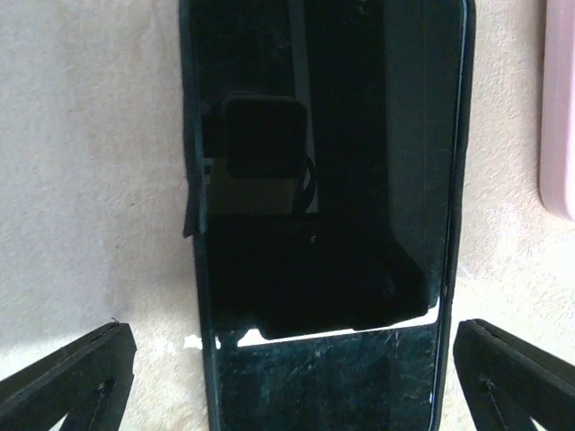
Tell me the distance from the camera to point <218, 330>. [centimetres] Answer: 10 centimetres.
Tell me the distance from the camera to point <389, 207>. [centimetres] Answer: 10 centimetres.
Tell me the distance from the camera to point <351, 165>. [centimetres] Answer: 10 centimetres.
Tell me the distance from the camera to point <534, 48>. [centimetres] Answer: 11 centimetres.
Tell me the distance from the camera to point <265, 288>. [centimetres] Answer: 10 centimetres.
